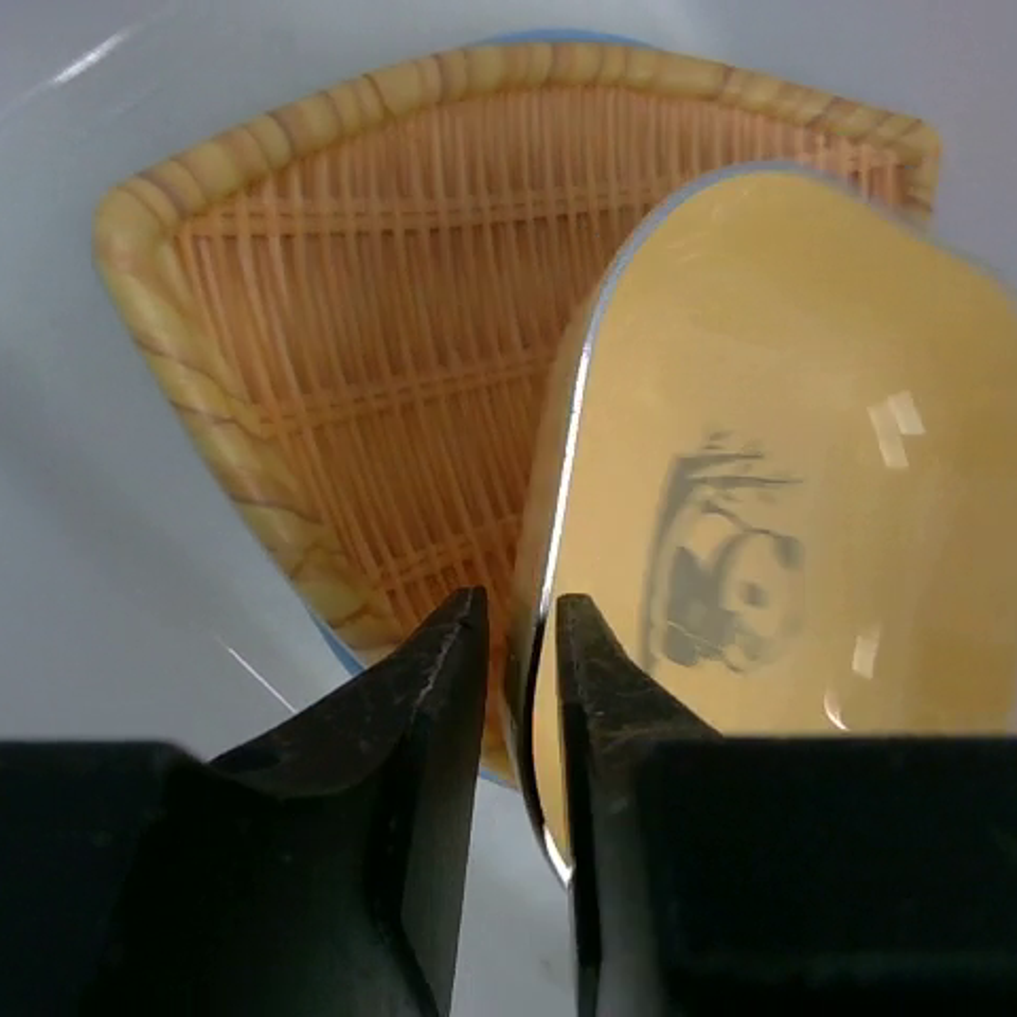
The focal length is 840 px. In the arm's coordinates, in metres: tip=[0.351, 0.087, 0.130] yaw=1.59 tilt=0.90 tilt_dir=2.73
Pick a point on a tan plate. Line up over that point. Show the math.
Tan plate: pixel (719, 475)
Where the gripper would land: (426, 569)
Offset right in the picture ≈ 0.076 m
Offset up in the picture ≈ 0.022 m
Picture right, in the arm's axes = (cos(yaw), sin(yaw)) = (cos(1.59), sin(1.59)) = (-0.019, 1.000)
Picture up, in the arm's axes = (-sin(yaw), cos(yaw)) = (-1.000, -0.019)
Move = offset right × picture right + offset up × picture up = 0.076 × (-0.019, 1.000) + 0.022 × (-1.000, -0.019) = (-0.023, 0.076) m
Target = tip + move = (0.351, 0.087) + (-0.023, 0.076) = (0.328, 0.163) m
Length of the move = √((-0.023)² + 0.076²) = 0.079 m
Lined up to begin with (within 0.02 m)? 0.079 ≥ 0.02, so no
